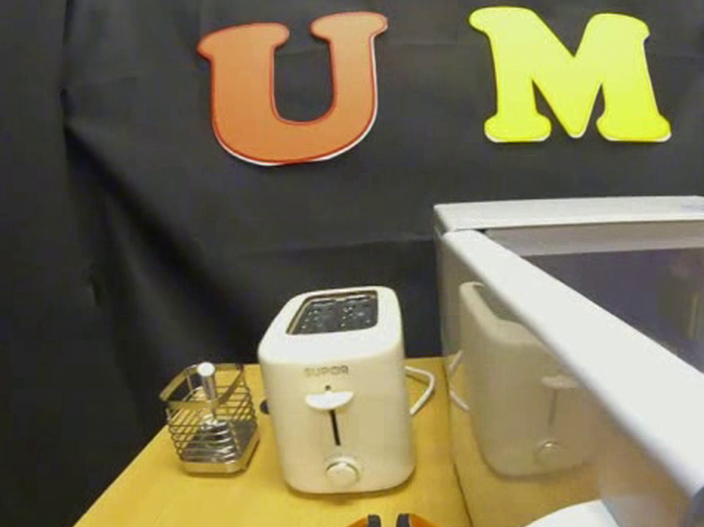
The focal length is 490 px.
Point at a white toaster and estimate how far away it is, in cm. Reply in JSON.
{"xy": [328, 351], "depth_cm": 36.2}
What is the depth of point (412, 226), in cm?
71.5
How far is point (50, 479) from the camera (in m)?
0.597
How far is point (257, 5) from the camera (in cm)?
63.1
